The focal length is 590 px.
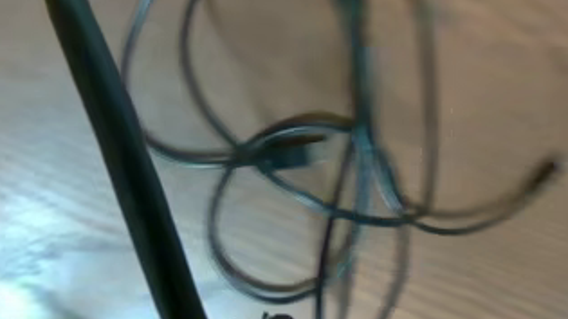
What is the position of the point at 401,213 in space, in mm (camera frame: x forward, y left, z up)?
(370, -72, -33)

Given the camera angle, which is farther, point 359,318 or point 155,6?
point 359,318

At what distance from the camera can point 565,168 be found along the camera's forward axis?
385 millimetres

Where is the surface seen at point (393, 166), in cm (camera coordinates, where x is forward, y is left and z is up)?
(36.4, -6.6, -0.4)

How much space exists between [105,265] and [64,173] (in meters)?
0.061

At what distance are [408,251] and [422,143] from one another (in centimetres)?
6.9

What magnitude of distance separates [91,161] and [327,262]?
0.155 meters

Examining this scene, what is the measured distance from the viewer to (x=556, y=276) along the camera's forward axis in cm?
39.9

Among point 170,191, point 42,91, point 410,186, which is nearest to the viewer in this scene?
point 42,91

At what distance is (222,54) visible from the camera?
0.332 meters

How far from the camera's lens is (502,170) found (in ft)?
1.236

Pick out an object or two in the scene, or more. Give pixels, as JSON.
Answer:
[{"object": "black strand", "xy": [92, 87]}]

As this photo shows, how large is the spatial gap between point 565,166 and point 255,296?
0.698ft

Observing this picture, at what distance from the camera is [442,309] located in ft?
1.274

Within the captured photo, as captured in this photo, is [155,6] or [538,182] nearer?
[155,6]

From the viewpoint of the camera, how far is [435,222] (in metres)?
0.376

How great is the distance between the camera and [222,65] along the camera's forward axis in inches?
13.11

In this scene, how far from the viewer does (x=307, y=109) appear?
347 millimetres
